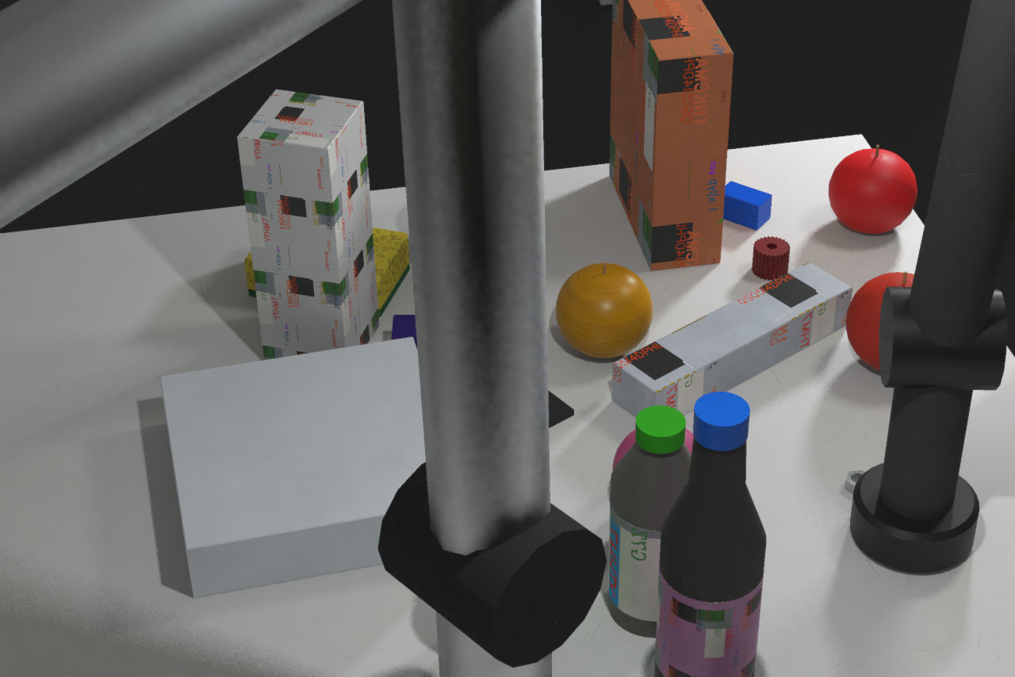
Query: The bottle located at <712, 554> is how far from the surface at <403, 563>? Report lengths in metres.
Result: 0.18
Query: How far into the scene is the block located at <746, 205>, counting from the camera? Report lengths in metres.
Result: 1.54
Query: State how much farther from the camera the box located at <670, 128> is than the bottle located at <712, 554>. Report lengths in metres.
Result: 0.40
